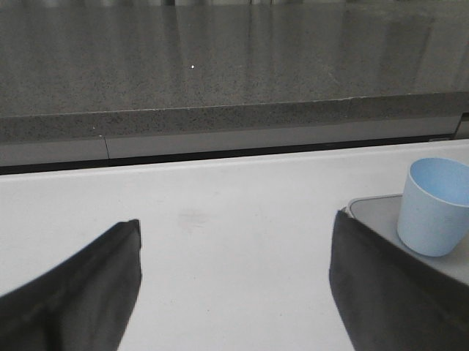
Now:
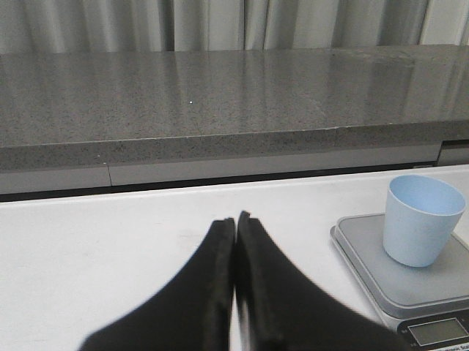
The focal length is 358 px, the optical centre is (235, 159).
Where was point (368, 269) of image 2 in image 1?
hidden
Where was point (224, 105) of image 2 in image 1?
[229, 71]
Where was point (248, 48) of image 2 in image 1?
[254, 2]
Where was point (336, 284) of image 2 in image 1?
hidden
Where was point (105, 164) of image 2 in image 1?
[101, 137]
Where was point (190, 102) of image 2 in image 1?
[192, 67]
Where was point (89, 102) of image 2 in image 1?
[83, 65]
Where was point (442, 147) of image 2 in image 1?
[462, 119]
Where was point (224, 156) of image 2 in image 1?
[228, 129]
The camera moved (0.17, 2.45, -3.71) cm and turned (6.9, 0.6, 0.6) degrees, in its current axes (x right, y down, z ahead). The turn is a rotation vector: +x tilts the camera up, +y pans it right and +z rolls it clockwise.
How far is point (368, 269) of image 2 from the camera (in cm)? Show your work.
In image 1: hidden, so can't triangulate
Estimated depth ≈ 39.9 cm
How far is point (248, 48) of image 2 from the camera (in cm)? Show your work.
In image 1: (254, 2)
Lens distortion: small
With the camera's turn undone = (254, 2) rotated by (-6.9, -0.6, -0.6) degrees = (248, 51)
Disparity in y = 51 − 48 = 3 px, too small to triangulate
Estimated depth ≈ 113.3 cm
